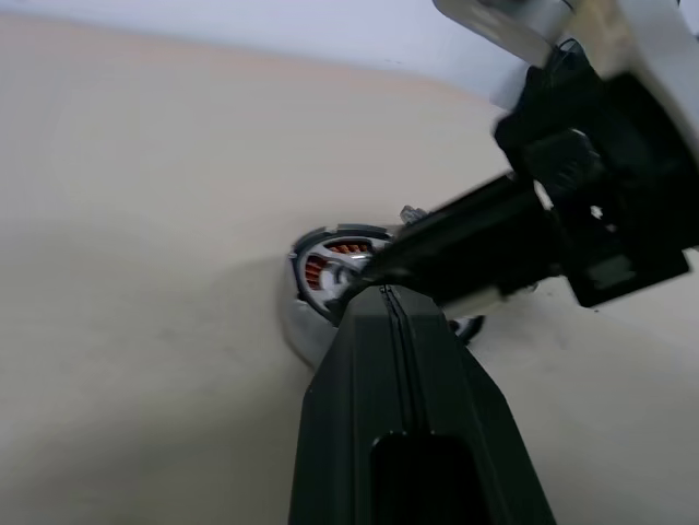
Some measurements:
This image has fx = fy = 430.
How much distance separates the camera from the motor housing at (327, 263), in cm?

19.0 cm.

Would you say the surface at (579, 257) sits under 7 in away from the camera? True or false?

True.

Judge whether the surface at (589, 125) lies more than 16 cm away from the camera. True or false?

False.

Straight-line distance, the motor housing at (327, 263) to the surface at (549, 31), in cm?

11.7 cm.

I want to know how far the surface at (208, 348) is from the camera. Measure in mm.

167 mm.

